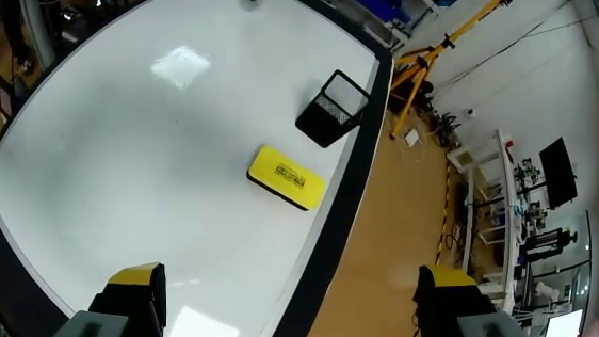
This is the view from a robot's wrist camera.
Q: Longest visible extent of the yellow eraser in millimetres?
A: 109 millimeters
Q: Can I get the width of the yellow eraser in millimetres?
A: 53 millimeters
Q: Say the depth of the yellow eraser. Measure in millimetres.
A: 313 millimeters
